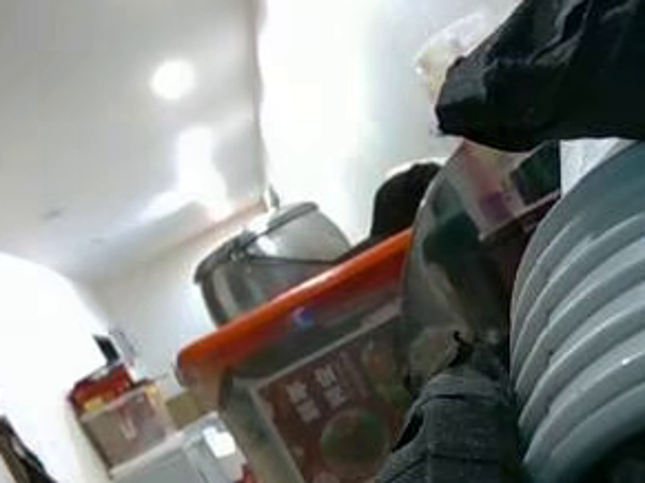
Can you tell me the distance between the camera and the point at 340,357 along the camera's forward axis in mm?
1183

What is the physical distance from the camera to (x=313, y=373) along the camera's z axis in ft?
3.88

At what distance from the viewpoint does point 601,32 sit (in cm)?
8.4

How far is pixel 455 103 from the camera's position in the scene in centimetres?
10.1

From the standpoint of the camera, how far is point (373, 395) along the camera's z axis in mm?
1177

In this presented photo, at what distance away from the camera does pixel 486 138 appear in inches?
3.97

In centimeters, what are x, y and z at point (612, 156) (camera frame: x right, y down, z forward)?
(3.1, -0.9, 9.5)

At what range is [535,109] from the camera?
92 mm

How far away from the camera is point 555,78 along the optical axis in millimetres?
88

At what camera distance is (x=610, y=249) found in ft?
0.28

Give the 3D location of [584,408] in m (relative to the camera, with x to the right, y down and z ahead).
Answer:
(0.021, 0.014, 0.071)
